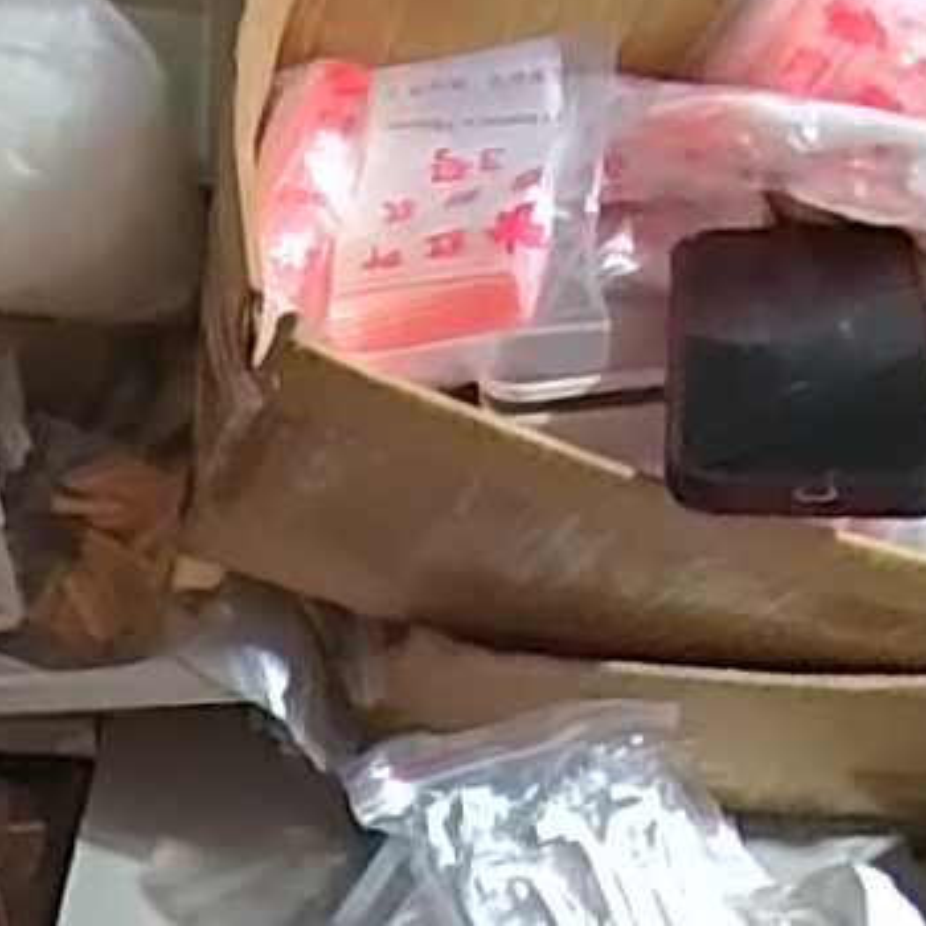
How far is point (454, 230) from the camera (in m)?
0.569
